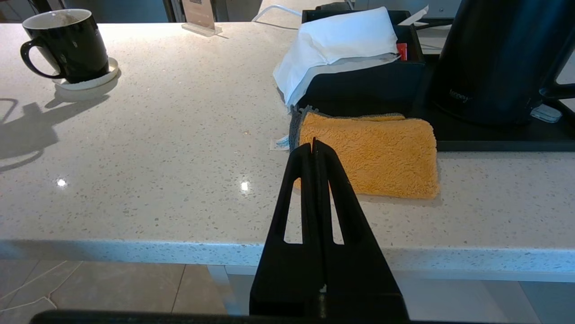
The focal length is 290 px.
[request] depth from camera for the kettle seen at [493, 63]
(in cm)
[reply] about 31.2 centimeters
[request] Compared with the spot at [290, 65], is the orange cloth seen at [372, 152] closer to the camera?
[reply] yes
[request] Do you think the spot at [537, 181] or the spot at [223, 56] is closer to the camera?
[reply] the spot at [537, 181]
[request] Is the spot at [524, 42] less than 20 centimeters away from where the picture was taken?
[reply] no
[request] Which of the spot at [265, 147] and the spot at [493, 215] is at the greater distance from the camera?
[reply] the spot at [265, 147]
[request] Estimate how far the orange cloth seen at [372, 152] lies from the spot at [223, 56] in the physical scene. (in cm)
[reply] about 33.0 centimeters
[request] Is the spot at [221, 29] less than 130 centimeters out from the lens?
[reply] yes
